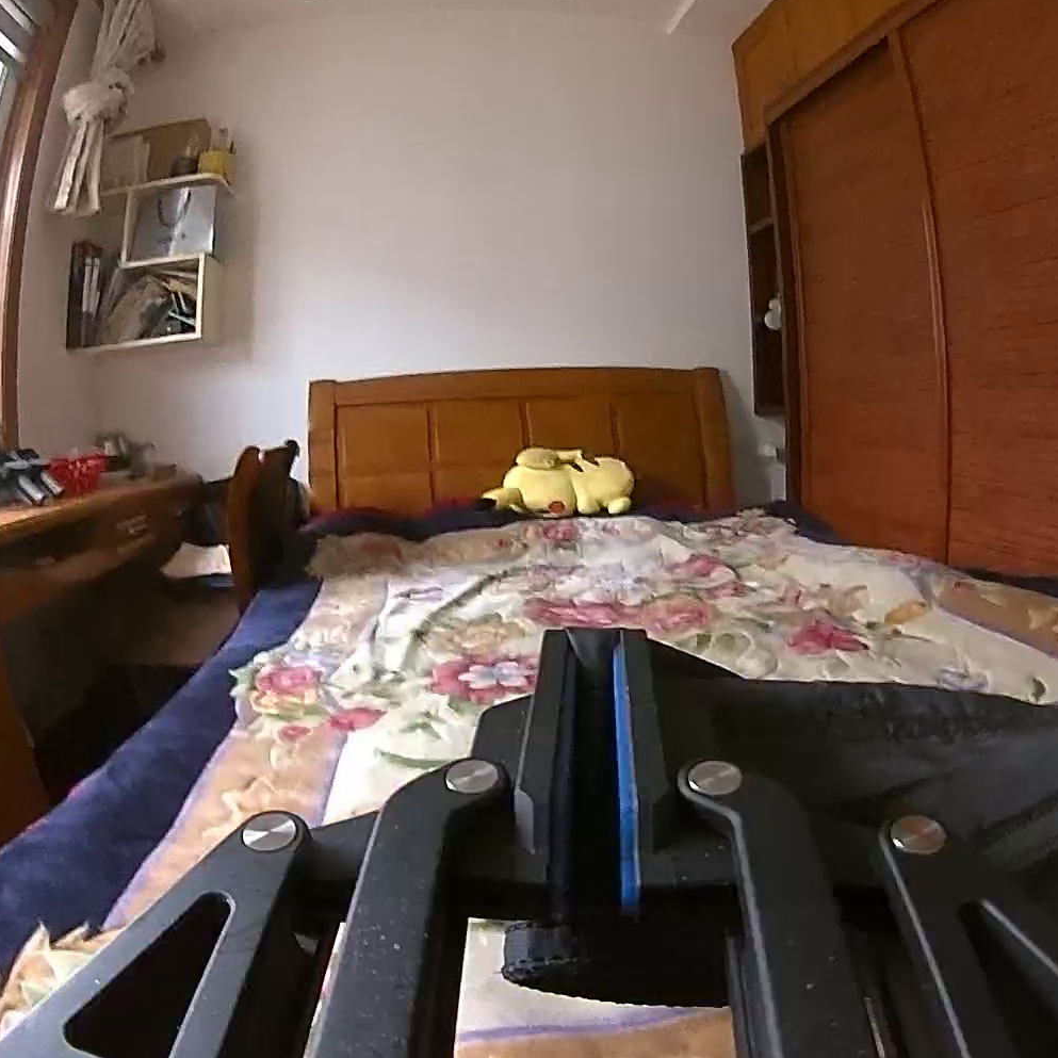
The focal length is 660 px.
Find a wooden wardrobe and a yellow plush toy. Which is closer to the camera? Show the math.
Wooden wardrobe: pixel (1035, 327), depth ≈ 103.9 cm
Yellow plush toy: pixel (549, 481), depth ≈ 191.8 cm
Compare the depths: 103.9 < 191.8
Closer to the camera: wooden wardrobe
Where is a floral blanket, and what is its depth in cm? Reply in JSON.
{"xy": [419, 635], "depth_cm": 108.3}
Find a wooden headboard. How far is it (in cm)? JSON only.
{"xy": [412, 442], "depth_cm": 202.5}
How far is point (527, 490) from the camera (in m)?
1.893
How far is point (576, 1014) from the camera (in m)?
0.303
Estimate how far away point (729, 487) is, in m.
2.258
